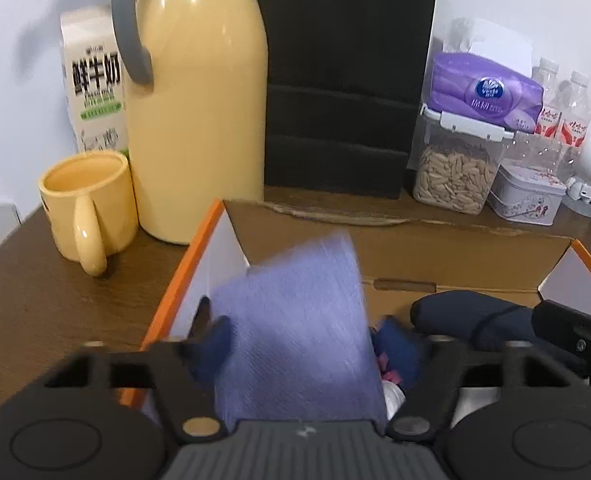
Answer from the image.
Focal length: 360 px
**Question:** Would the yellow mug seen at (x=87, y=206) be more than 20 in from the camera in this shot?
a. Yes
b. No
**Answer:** b. No

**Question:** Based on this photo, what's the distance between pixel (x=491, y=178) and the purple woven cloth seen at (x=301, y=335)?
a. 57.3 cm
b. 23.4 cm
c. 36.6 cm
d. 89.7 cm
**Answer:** c. 36.6 cm

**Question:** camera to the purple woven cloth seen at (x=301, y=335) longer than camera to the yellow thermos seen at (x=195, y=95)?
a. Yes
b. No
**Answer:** b. No

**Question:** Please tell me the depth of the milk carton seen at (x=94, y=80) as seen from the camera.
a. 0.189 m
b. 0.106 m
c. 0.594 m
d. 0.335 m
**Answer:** d. 0.335 m

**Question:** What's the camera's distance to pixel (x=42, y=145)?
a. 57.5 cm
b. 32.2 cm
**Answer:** a. 57.5 cm

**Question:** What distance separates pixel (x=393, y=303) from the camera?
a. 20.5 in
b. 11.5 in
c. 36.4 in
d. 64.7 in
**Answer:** b. 11.5 in

